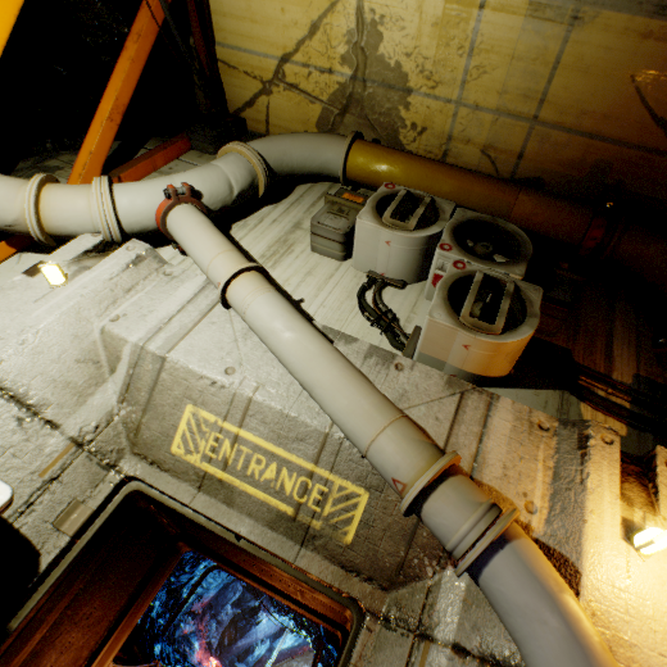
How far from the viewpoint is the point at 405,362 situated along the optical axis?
10.6 feet

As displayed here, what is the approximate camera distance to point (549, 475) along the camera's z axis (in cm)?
266

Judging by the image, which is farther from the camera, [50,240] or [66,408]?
[50,240]

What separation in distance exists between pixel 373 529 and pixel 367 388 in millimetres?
941

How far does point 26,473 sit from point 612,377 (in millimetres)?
4615

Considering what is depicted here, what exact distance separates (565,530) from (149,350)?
10.1 ft

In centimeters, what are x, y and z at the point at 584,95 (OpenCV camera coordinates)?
(258, -244, 399)

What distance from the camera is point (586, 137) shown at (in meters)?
4.23

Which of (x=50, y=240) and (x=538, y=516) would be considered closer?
(x=538, y=516)

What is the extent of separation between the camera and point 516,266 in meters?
3.52

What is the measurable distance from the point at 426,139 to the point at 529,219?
174 cm

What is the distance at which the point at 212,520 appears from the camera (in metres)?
3.01

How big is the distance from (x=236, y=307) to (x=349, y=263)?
60.9 inches

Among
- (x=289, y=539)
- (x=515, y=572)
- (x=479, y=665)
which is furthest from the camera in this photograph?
(x=289, y=539)

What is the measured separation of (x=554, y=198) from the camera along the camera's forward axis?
4.17 meters

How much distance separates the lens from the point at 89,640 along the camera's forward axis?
3598 mm

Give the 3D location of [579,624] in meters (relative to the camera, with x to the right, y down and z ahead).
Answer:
(1.09, 1.28, 1.79)

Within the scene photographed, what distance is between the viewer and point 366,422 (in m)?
2.50

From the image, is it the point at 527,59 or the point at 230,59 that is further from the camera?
the point at 230,59

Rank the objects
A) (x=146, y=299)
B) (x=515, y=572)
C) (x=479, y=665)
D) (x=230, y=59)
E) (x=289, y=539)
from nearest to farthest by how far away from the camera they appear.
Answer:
1. (x=515, y=572)
2. (x=479, y=665)
3. (x=289, y=539)
4. (x=146, y=299)
5. (x=230, y=59)

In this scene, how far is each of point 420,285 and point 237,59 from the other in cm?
407

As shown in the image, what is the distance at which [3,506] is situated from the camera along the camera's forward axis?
2.45 meters

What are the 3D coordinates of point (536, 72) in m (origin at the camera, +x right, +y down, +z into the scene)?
(2.11, -2.70, 4.05)
